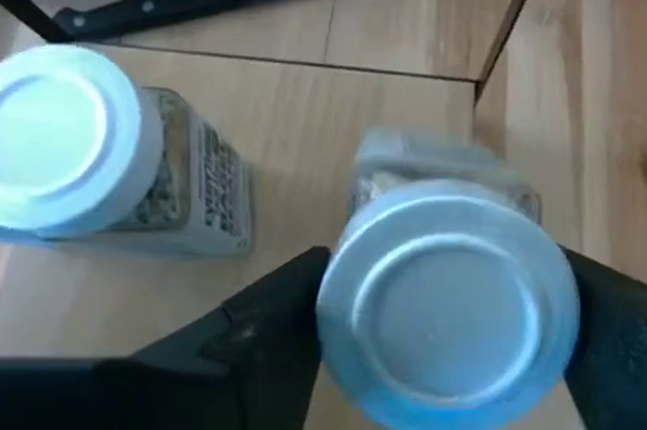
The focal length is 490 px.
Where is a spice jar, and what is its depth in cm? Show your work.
Location: (449, 303)
Edges: (331, 260), (579, 327)
Span in the image = sqrt((579 - 331)**2 + (327 - 260)**2) = 257 px
Physical span ~ 4.4 cm
Depth = focal length * physical span / span in the image = 490 * 4.4 / 257 = 8.4 cm
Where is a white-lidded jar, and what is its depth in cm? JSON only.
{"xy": [66, 145], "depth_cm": 10.9}
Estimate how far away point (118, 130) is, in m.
0.11
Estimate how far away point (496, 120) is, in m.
0.27
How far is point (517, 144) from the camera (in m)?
0.27
